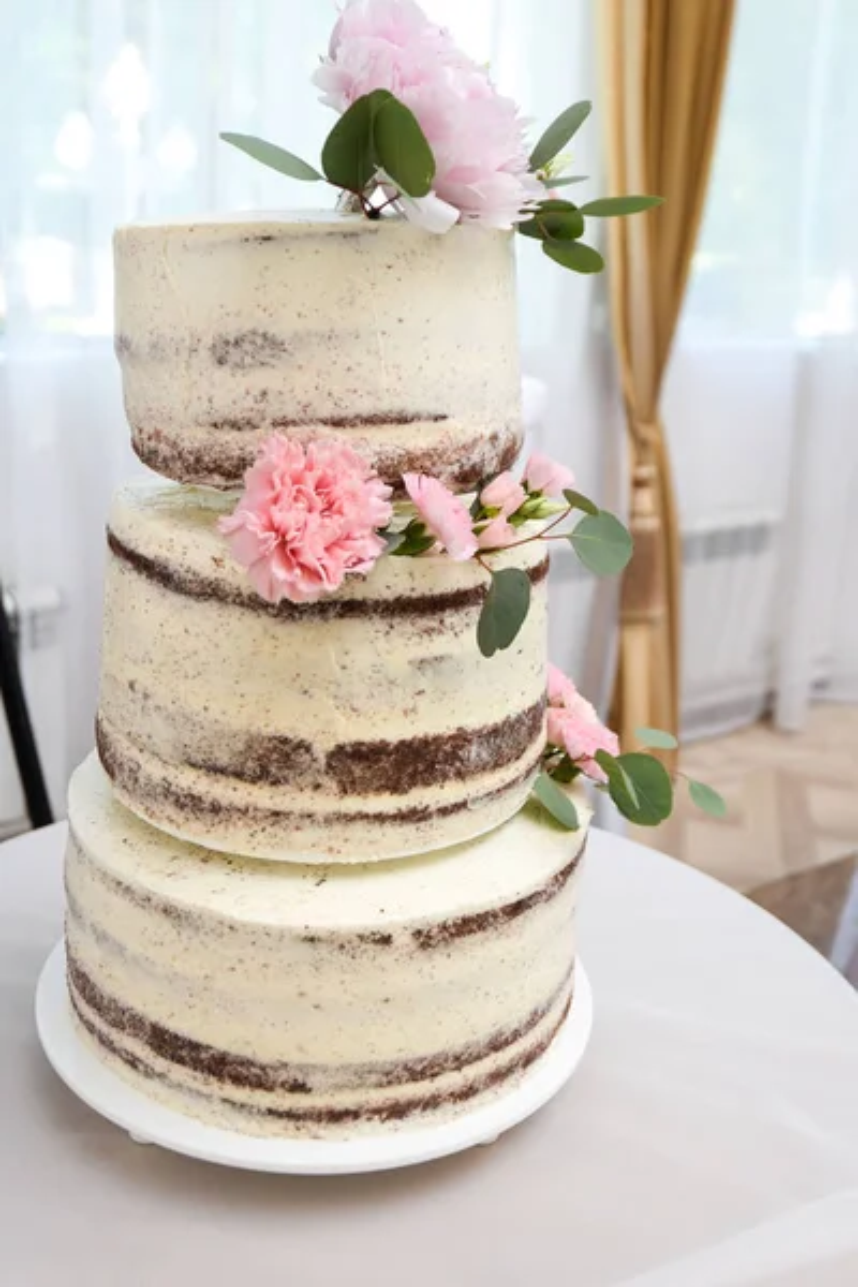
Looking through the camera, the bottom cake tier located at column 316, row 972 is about 87.7 centimeters away.
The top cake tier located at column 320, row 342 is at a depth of 83.9 centimeters.
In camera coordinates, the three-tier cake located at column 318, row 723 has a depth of 86.2 centimeters.
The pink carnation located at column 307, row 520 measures 7.0 centimeters across.
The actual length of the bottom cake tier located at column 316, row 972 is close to 23.3 centimeters.
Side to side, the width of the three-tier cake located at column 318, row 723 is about 19.9 centimeters.
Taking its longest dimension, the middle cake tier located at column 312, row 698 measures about 19.9 centimeters.
